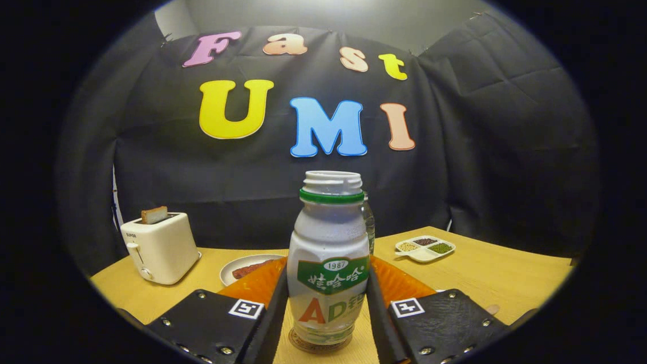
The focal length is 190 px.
<question>What is the depth value of the white plate near (228, 272)?
[A] 16.3 cm
[B] 30.3 cm
[C] 56.4 cm</question>
<answer>B</answer>
<question>Which object lies further away from the lens, the white bottle near (328, 250) or the spot at (245, 170)?
[A] the spot at (245, 170)
[B] the white bottle near (328, 250)</question>
<answer>A</answer>
<question>distance camera the spot at (430, 74)
[A] 190.2 cm
[B] 84.8 cm
[C] 127.0 cm
[D] 284.8 cm</question>
<answer>B</answer>
<question>Depth of the spot at (191, 170) from the viewer?
[A] 52.6 cm
[B] 6.5 cm
[C] 13.0 cm
[D] 26.1 cm</question>
<answer>A</answer>
